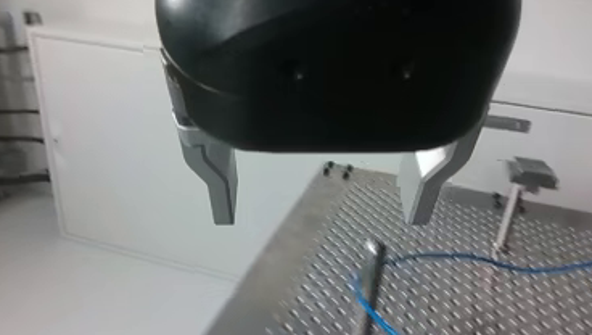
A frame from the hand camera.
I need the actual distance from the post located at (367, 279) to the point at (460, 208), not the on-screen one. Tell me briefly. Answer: distance from the post located at (367, 279) to the point at (460, 208) is roughly 43.8cm
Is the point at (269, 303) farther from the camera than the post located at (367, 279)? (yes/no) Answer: yes
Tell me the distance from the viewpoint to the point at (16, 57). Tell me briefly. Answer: The point at (16, 57) appears at a camera distance of 172.6cm.
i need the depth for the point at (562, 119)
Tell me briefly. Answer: From where the picture was taken, the point at (562, 119) is about 107.8cm away.
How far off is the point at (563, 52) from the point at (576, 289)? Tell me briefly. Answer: The vector from the point at (576, 289) to the point at (563, 52) has a length of 92.9cm.
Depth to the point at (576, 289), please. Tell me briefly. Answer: The distance from the camera to the point at (576, 289) is 51.5cm.
